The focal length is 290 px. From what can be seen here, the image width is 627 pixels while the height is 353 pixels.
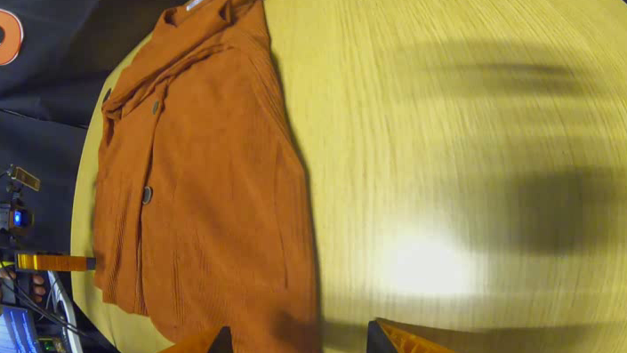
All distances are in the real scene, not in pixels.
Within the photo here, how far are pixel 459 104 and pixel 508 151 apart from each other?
0.038m

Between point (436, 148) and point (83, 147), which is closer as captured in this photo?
point (436, 148)

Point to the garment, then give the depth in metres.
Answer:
(199,173), 0.229 metres

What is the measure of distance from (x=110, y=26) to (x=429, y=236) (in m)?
0.747

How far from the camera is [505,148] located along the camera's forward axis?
0.115 metres

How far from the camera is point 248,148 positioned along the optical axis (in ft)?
0.659

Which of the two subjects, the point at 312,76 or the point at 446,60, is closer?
the point at 446,60

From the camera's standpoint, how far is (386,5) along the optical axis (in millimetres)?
176

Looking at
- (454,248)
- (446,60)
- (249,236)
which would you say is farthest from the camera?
(249,236)

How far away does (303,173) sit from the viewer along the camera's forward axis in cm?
17.2

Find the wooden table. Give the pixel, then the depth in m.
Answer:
[484,146], 0.122 m

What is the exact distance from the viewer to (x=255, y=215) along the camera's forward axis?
0.598 ft

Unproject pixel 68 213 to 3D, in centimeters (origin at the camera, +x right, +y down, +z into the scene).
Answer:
(-103.1, 14.1, 86.4)

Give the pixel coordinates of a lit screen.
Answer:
(18, 341)

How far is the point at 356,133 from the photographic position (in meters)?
0.165

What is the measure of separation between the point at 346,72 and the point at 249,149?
0.091m

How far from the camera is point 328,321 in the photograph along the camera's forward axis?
143 millimetres

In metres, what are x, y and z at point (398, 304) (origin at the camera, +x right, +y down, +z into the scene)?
(0.044, 0.071, 0.125)

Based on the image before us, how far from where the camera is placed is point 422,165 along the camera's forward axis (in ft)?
0.452

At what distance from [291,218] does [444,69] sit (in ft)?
0.442
